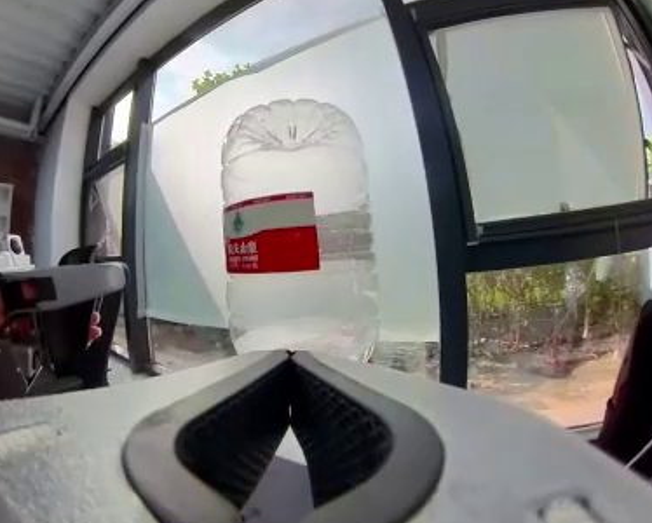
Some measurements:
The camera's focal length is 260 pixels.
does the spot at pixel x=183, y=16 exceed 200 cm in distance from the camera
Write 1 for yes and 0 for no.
0
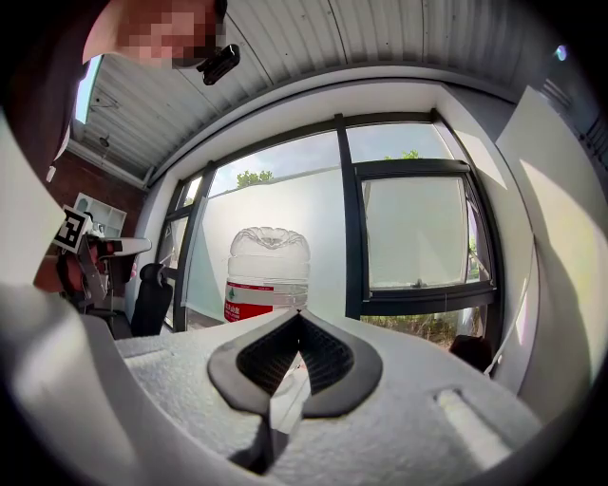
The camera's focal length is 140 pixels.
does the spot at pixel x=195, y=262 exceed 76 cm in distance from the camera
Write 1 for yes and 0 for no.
1
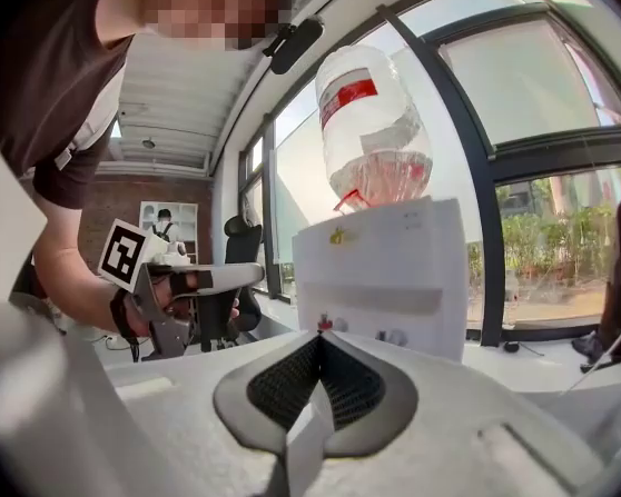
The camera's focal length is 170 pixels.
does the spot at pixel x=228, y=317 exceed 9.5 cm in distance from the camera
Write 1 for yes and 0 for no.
1
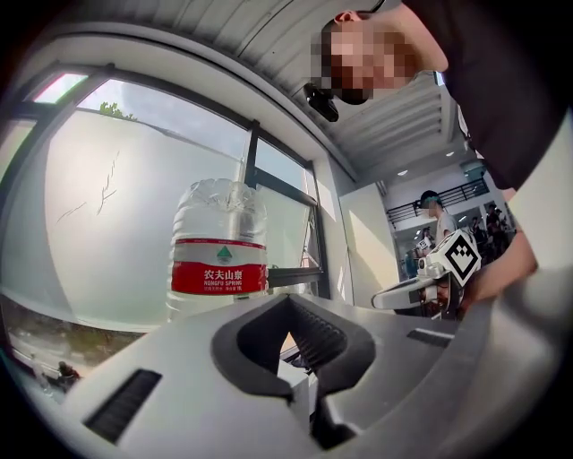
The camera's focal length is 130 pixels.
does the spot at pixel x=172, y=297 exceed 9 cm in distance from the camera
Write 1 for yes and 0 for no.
1
